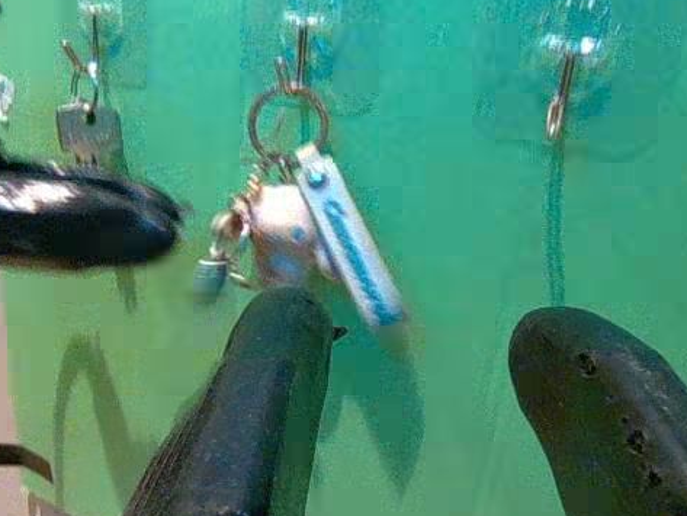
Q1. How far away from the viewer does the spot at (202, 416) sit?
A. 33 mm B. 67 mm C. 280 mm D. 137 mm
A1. B

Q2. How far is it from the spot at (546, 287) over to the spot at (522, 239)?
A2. 16 mm

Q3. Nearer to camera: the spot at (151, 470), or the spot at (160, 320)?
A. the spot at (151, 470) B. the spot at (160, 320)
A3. A

